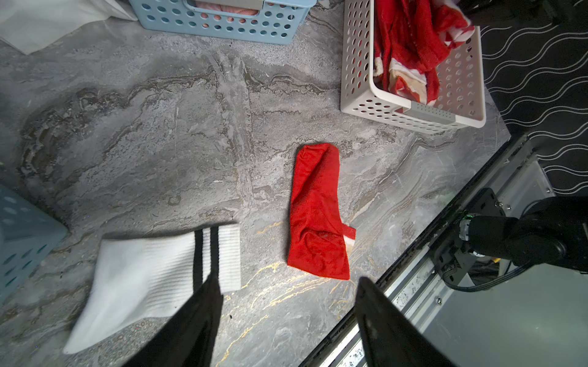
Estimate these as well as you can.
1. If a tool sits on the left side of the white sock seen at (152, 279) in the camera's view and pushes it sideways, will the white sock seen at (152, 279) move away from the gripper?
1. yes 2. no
2
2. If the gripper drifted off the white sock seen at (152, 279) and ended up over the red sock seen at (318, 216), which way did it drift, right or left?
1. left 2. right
2
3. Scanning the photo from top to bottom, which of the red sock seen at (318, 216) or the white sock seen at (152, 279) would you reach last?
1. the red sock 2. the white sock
2
